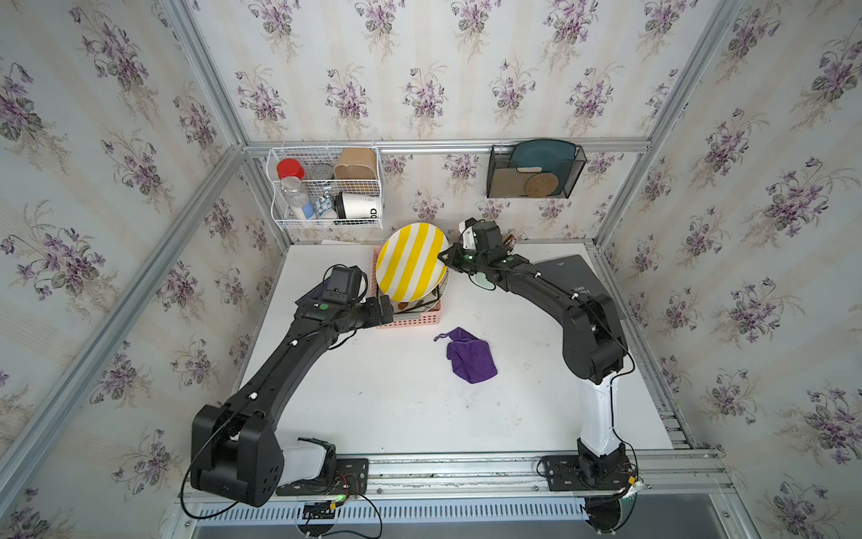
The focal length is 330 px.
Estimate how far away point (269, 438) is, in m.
0.410
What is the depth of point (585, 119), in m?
0.938
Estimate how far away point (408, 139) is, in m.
0.980
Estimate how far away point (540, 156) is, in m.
0.941
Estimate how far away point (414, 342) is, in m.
0.973
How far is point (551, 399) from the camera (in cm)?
88.0
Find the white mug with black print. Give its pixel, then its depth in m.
(347, 205), 0.953 m
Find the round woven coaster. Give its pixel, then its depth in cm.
(538, 185), 99.1 cm
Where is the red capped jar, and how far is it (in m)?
(285, 168), 0.933 m
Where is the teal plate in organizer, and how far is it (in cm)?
(530, 156), 93.9 cm
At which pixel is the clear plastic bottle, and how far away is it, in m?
(294, 195), 0.876 m
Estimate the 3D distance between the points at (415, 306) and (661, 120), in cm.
86.4
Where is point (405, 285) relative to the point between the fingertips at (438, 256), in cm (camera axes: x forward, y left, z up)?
2.3, 9.6, -8.6
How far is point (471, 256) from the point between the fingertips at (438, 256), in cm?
14.1
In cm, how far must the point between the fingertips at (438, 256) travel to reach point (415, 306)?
16.5
